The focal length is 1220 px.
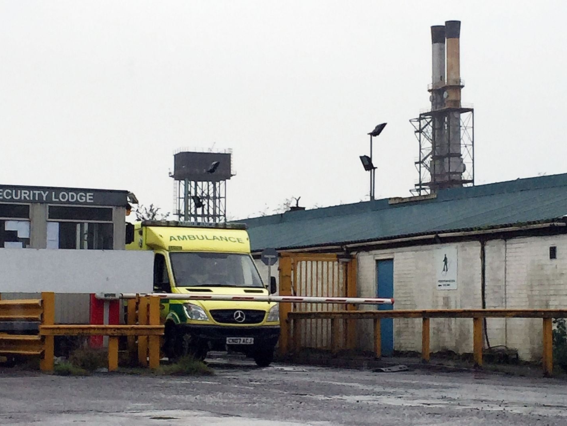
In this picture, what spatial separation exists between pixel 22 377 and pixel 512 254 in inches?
388

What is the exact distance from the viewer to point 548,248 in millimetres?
21154

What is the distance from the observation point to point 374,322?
881 inches

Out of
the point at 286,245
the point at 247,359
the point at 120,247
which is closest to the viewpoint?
the point at 120,247

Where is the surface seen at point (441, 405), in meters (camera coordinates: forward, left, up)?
(12.40, -1.61, -1.96)

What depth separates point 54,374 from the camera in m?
16.8

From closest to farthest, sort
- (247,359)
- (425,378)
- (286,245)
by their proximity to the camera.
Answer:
(425,378), (247,359), (286,245)

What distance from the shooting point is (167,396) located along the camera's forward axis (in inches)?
517

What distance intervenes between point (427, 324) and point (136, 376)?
6009 mm

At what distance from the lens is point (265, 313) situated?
835 inches

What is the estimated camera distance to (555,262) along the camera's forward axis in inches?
824

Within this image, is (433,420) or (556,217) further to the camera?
(556,217)

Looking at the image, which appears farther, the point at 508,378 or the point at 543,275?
the point at 543,275

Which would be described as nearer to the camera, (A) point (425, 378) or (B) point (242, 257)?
(A) point (425, 378)

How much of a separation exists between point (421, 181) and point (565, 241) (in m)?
50.0

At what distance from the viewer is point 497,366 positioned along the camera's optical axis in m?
20.0

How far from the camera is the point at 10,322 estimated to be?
60.2ft

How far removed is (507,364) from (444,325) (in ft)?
7.60

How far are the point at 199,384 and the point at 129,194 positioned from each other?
6293 millimetres

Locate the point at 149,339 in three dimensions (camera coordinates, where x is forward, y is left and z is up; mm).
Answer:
(18307, 2016, -1901)

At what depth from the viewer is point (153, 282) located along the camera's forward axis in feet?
69.7

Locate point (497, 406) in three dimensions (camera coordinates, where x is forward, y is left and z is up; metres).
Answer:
(12.33, -2.16, -1.96)

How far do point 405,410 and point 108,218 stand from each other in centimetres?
998
